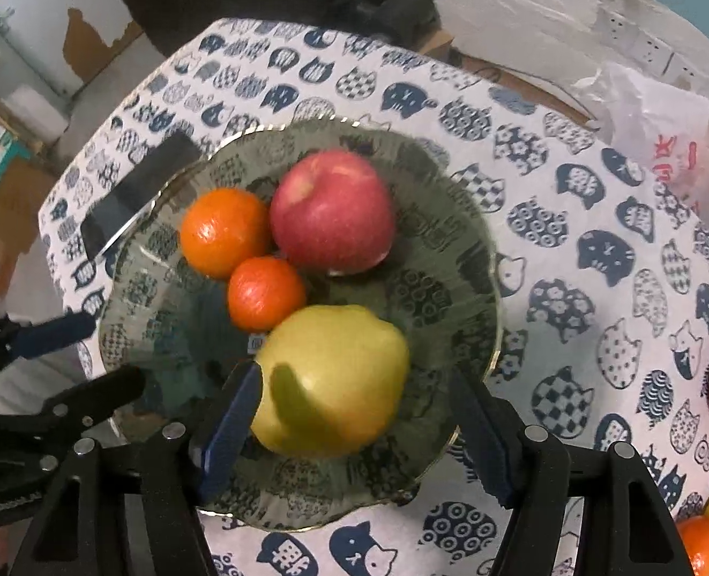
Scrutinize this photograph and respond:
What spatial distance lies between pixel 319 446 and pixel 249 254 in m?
0.119

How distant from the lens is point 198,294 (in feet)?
0.761

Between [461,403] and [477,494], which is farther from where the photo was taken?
[477,494]

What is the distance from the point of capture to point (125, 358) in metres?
0.205

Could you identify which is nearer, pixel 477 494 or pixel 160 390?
pixel 477 494

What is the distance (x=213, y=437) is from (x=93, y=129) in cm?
177.0

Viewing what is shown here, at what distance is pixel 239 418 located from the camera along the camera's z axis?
0.092m

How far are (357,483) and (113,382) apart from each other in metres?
0.136

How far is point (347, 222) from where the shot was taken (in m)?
0.163

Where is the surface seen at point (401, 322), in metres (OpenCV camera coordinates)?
(0.028, 0.021, 0.196)

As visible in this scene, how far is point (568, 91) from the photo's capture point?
558 millimetres

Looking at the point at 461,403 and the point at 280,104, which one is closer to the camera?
the point at 461,403

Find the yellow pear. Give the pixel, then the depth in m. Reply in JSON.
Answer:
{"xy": [333, 380], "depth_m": 0.132}

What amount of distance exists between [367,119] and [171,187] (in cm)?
16.6

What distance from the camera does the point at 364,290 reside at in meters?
0.210

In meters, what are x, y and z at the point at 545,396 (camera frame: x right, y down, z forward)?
(0.100, 0.057, 0.146)

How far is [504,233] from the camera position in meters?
0.195

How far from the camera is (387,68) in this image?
244mm
